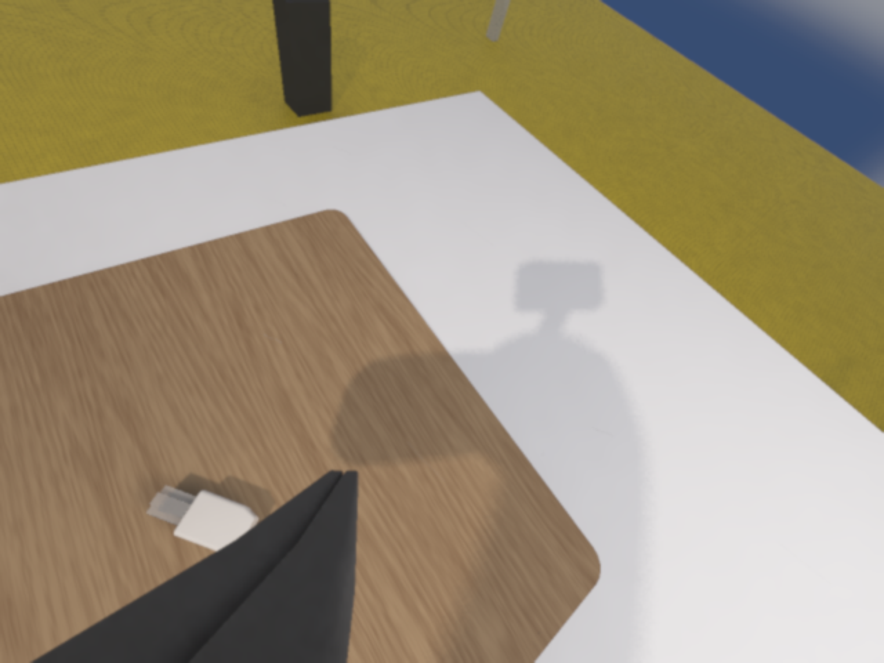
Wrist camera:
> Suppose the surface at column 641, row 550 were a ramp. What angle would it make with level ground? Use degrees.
0
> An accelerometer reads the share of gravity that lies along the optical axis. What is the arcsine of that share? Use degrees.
56
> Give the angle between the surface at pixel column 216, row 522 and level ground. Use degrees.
0
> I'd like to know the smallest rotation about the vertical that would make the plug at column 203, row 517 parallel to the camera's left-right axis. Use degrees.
18
